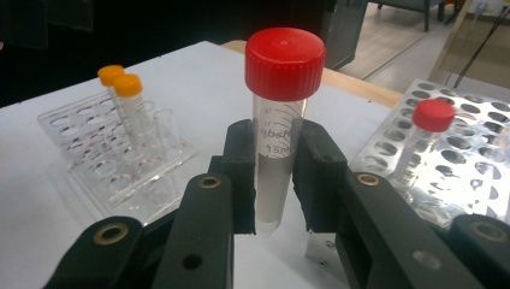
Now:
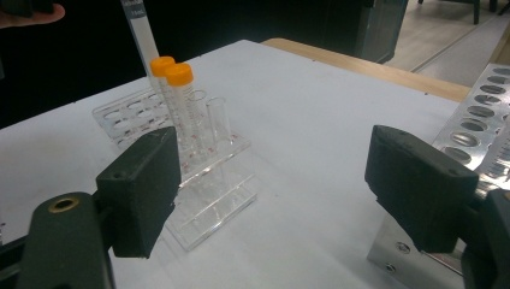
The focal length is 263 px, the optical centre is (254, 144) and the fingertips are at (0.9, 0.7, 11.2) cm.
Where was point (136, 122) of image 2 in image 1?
[86, 129]
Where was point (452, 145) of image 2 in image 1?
[377, 152]
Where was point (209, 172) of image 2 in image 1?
[159, 180]
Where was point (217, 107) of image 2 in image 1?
[164, 118]
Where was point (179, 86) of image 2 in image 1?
[128, 96]
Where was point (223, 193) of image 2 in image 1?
[175, 197]
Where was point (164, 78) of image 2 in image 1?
[113, 88]
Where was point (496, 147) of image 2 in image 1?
[408, 156]
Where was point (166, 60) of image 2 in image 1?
[115, 70]
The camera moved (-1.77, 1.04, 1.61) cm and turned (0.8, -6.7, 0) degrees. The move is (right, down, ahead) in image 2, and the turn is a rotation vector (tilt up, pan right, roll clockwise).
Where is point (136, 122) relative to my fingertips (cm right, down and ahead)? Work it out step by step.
Match in image 1: (86, 129)
Lens distortion: small
Corrected for the turn = (86, 129) rotated by (-0.8, 6.7, 0) degrees = (127, 134)
Disparity in y = 134 − 122 = 12 px
Pixels from centre = 134 − 144 = -10 px
Depth = (focal length × move down − pixels from centre × move ahead) ÷ disparity = (263 × 1.04 − (-10) × 1.61) ÷ 12 = (273.52 − (-16.1)) ÷ 12 = 289.62 ÷ 12 = 24.1 cm
Right of the camera = (x − centre x) × depth ÷ focal length = (136 − 254) × 24.1 ÷ 263 = -10.8 cm
Down from the camera = (y − centre y) × depth ÷ focal length = (122 − 144) × 24.1 ÷ 263 = -2.0 cm
From the fingertips = (right, down, depth) − fingertips = (-10.8, -2.0, 24.1) − (0.9, 0.7, 11.2) = (-11.7, -2.7, 12.9) cm
Would closing now pinch that exact spot? no
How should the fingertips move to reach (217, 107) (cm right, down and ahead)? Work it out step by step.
Match in image 1: (164, 118)
Lens distortion: small
Corrected for the turn = (164, 118) rotated by (-0.8, 6.7, 0) degrees = (197, 122)
Disparity in x = 197 − 217 = -20 px
Pixels from centre = 197 − 254 = -57 px
Depth = (focal length × move right − pixels from centre × move ahead) ÷ disparity = (263 × (-1.77) − (-57) × 1.61) ÷ (-20) = (-465.51 − (-91.77)) ÷ (-20) = -373.74 ÷ (-20) = 18.7 cm
Right of the camera = (x − centre x) × depth ÷ focal length = (217 − 254) × 18.7 ÷ 263 = -2.6 cm
Down from the camera = (y − centre y) × depth ÷ focal length = (107 − 144) × 18.7 ÷ 263 = -2.6 cm
From the fingertips = (right, down, depth) − fingertips = (-2.6, -2.6, 18.7) − (0.9, 0.7, 11.2) = (-3.5, -3.3, 7.5) cm
Would closing now pinch that exact spot? no
